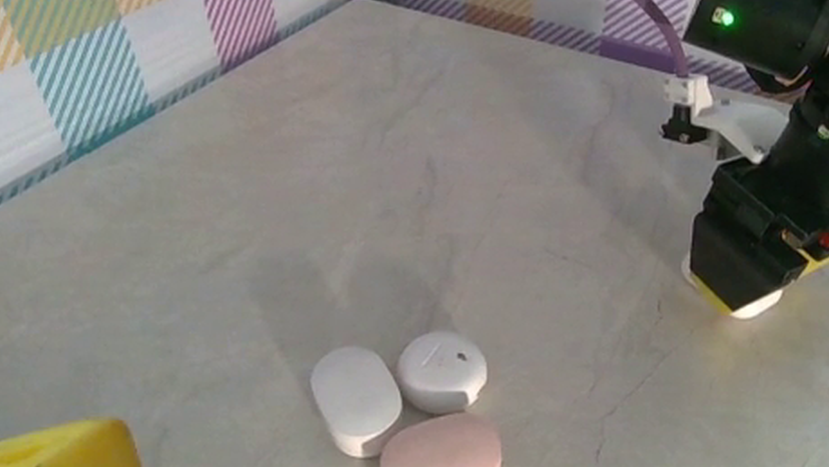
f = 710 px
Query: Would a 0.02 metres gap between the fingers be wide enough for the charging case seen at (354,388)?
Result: No.
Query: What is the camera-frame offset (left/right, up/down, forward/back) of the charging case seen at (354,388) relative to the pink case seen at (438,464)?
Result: Left by 0.046 metres, up by 0.027 metres and forward by 0.031 metres.
